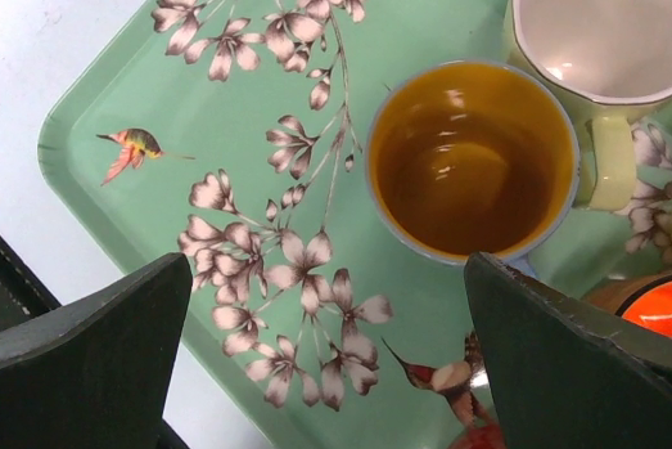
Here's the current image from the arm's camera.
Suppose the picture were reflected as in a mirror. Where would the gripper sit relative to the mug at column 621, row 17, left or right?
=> Right.
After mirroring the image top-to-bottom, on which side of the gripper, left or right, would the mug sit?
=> Right.
